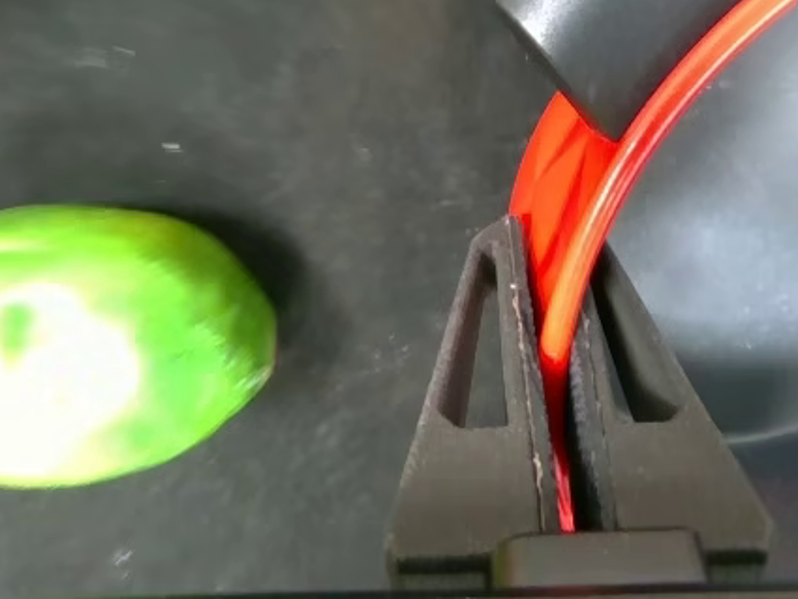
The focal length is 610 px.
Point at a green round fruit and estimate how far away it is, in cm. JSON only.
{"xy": [74, 346], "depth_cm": 12.1}
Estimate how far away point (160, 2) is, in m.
0.155
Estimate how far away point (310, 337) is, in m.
0.182
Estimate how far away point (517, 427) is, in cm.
7.9
